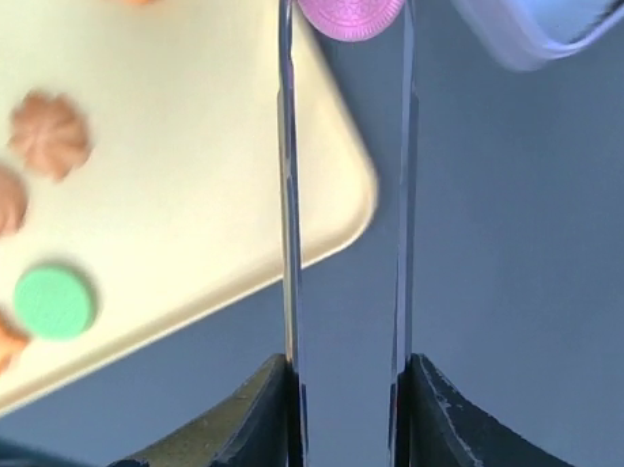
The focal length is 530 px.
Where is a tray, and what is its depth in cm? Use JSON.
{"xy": [167, 219], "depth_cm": 30.0}
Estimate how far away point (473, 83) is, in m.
0.289
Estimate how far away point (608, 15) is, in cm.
24.4
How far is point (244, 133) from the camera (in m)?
0.290
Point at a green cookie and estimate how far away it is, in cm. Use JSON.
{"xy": [53, 302], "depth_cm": 30.2}
